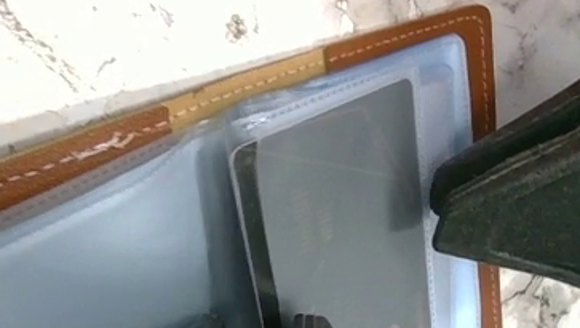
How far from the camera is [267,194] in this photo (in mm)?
143

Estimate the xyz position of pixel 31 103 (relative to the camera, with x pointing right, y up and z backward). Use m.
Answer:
(-0.044, 0.010, -0.118)

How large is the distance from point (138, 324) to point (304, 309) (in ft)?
0.134

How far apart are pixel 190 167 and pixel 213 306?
3.0 centimetres

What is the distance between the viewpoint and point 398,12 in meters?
0.172

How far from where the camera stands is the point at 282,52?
150 mm

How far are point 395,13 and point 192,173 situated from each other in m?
0.069

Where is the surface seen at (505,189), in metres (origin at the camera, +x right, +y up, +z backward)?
(0.046, -0.006, -0.149)

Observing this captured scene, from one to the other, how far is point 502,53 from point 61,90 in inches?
5.17

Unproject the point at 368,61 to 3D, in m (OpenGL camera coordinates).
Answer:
(0.018, 0.023, -0.164)

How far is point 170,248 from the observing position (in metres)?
0.132

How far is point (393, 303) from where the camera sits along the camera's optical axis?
0.573 feet

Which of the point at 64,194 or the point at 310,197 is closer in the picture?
the point at 64,194

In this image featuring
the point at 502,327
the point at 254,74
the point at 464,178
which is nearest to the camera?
the point at 254,74

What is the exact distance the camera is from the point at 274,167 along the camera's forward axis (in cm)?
14.4

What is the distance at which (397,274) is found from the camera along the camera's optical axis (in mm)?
174

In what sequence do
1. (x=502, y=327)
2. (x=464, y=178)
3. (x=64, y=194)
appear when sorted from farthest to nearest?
(x=502, y=327) > (x=464, y=178) > (x=64, y=194)

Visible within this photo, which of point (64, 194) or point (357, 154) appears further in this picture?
point (357, 154)

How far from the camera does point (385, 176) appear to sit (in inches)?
6.54

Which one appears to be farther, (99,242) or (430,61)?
(430,61)

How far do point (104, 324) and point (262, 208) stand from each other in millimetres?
39

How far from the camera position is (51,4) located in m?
0.118
